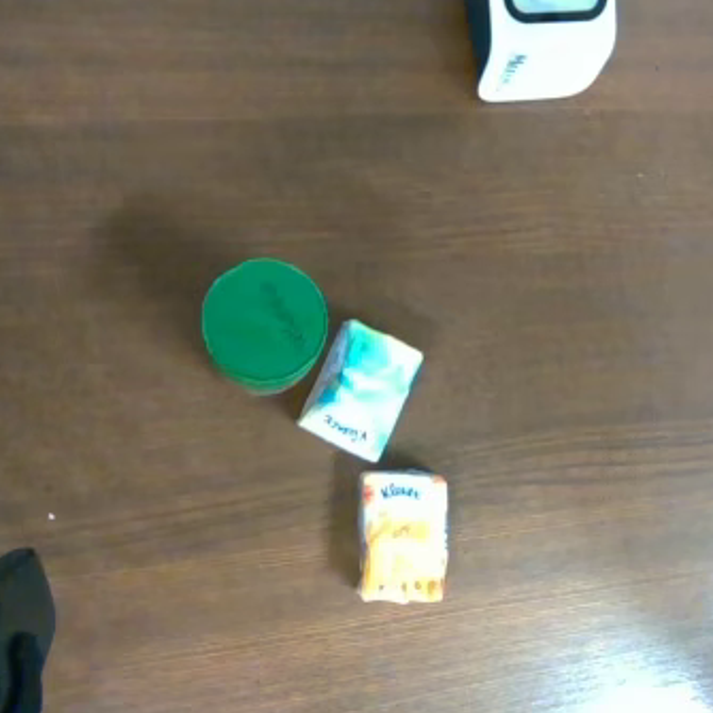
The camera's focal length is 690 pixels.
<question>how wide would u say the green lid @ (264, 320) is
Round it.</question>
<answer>0.07 meters</answer>
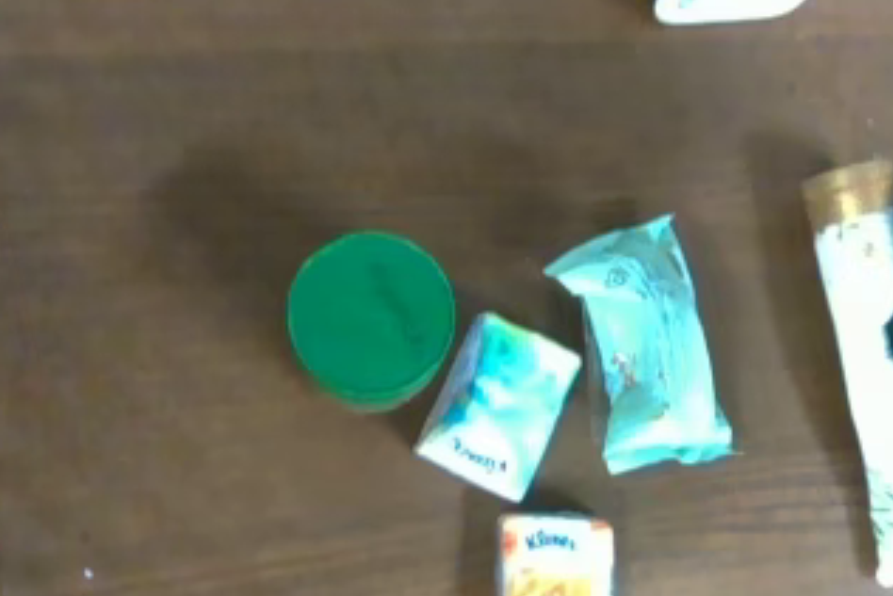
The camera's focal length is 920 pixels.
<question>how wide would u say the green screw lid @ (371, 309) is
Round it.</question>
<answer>0.06 meters</answer>
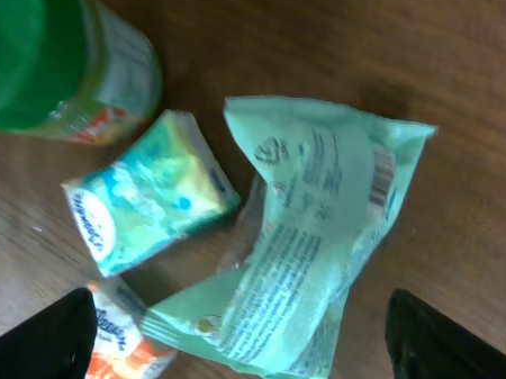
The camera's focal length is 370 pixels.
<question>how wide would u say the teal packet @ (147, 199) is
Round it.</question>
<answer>0.05 meters</answer>
